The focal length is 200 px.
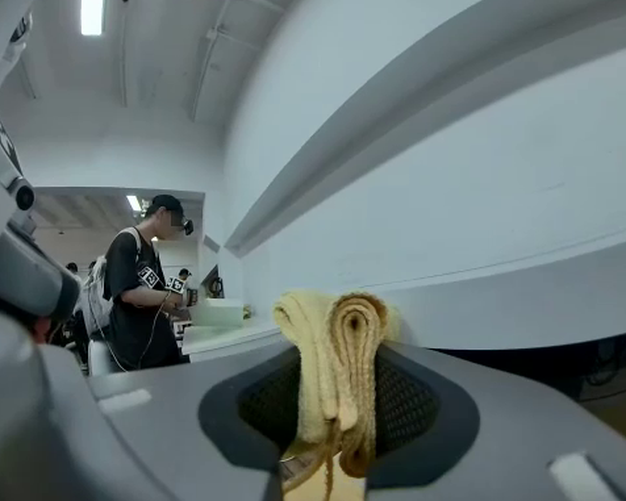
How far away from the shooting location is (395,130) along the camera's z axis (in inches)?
21.79

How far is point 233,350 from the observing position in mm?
957

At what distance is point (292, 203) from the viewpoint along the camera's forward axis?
1133 mm

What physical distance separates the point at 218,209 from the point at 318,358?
247.7 centimetres

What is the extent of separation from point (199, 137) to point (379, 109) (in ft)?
8.407

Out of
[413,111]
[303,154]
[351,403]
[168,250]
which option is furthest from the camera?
[168,250]

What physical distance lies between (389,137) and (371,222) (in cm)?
30.0

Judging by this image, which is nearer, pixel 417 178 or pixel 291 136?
pixel 417 178

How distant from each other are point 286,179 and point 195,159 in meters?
1.932

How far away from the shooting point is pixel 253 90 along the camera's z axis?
1.382 m

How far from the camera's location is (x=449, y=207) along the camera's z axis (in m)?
0.432

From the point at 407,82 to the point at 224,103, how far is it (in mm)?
2491

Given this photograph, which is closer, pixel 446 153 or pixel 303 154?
pixel 446 153

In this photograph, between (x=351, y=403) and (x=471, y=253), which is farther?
(x=471, y=253)

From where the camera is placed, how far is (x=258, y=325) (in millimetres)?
1256

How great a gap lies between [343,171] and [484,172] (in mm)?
523

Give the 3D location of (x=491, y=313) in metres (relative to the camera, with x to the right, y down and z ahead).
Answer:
(0.079, 0.030, 0.066)

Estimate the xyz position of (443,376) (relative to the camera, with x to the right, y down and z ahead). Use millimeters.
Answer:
(45, 46, 55)

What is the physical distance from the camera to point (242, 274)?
6.908 feet

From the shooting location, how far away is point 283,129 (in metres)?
0.852

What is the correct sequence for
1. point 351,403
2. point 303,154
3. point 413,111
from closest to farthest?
1. point 351,403
2. point 413,111
3. point 303,154

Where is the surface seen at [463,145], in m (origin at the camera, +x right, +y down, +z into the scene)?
(0.376, -0.272, 0.382)

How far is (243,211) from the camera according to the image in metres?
1.387
